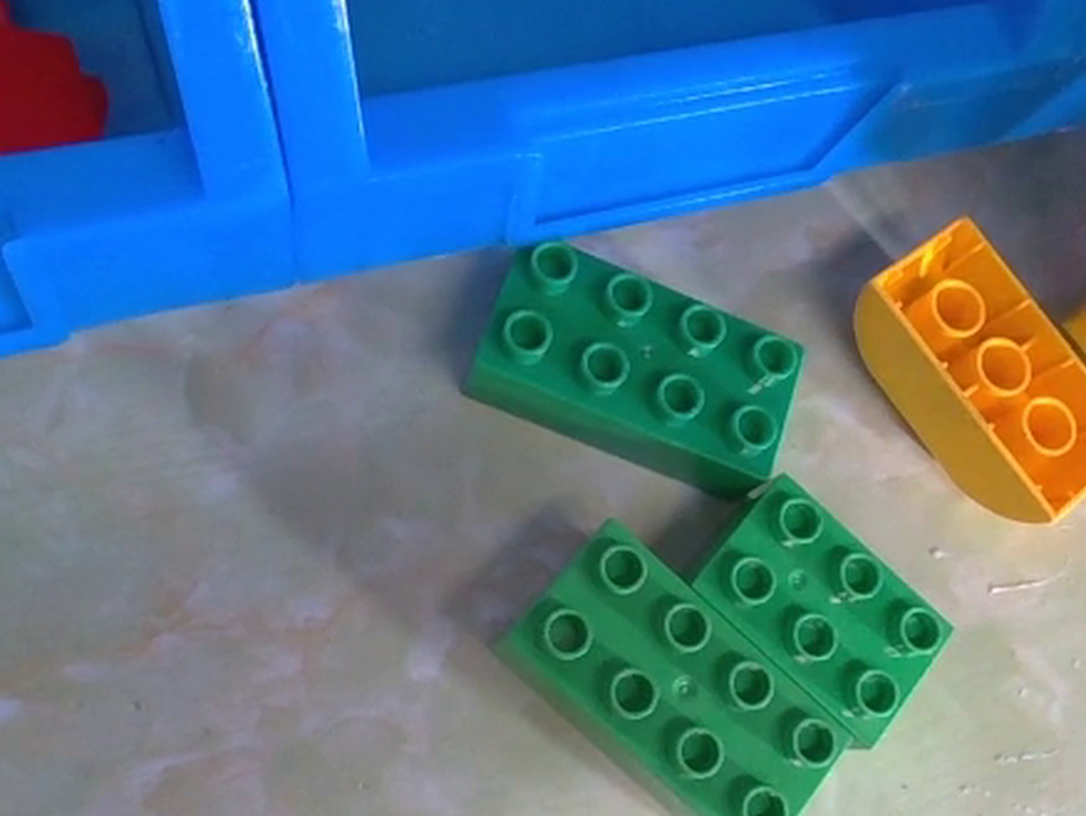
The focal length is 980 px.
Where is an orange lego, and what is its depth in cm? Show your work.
Location: (983, 375)
Opposite edges: (896, 264), (1077, 500)
Size in pixels = sqrt((1077 - 896)**2 + (500 - 264)**2) = 297 px
Real size ~ 6.4 cm
Distance = focal length * real size / size in pixels = 980 * 6.4 / 297 = 21.1 cm
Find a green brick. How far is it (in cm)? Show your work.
Location: (601, 355)
Opposite edges: (493, 310), (785, 427)
Size in pixels = sqrt((785 - 493)**2 + (427 - 310)**2) = 315 px
Real size ~ 6.2 cm
Distance = focal length * real size / size in pixels = 980 * 6.2 / 315 = 19.3 cm
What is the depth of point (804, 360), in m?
0.23
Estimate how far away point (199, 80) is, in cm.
13.1
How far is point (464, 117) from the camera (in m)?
0.16
